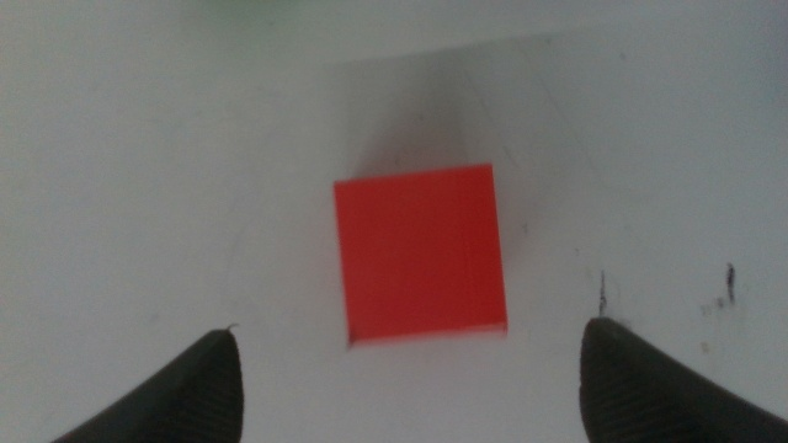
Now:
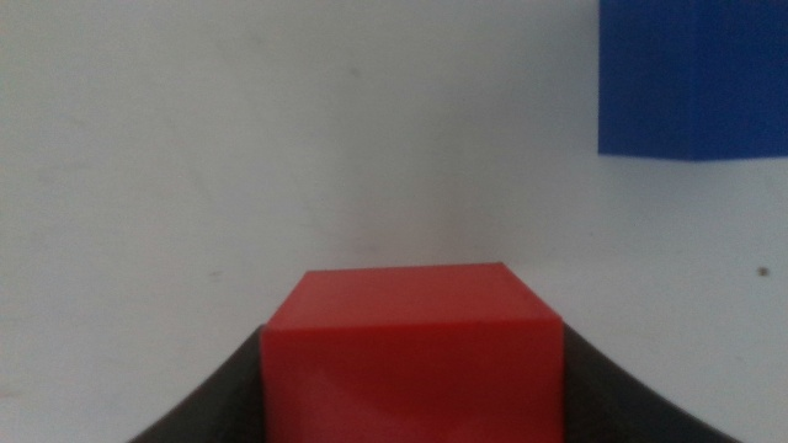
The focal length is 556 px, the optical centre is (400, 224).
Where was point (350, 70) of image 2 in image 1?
[619, 57]
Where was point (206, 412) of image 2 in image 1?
on the gripper
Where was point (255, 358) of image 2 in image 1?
on the gripper
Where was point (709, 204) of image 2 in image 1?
out of view
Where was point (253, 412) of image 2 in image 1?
on the gripper
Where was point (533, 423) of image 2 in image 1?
on the gripper
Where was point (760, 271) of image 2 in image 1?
out of view
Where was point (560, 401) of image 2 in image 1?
on the gripper
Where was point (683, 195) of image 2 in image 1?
out of view
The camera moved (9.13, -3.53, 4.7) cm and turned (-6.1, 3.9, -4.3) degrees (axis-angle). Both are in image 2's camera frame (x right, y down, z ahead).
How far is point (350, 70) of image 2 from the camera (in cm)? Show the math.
Same point in image 1: (619, 57)
Lens distortion: small
Without the rotation = (619, 57) rotated by (6.1, -3.9, 4.3) degrees = (598, 11)
Parallax in x = 598 - 350 = 248 px
Pixels from centre = 598 - 400 = 198 px
Depth = (focal length · move right - pixels from centre · move ahead) / parallax = (556 · 9.13 - 198 · 4.7) / 248 = (5076.28 - 930.6) / 248 = 4145.68 / 248 = 16.7 cm
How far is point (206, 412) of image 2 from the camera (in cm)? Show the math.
Same point in image 1: it moves with the camera, so can't triangulate
Depth by eye ≈ 8.2 cm
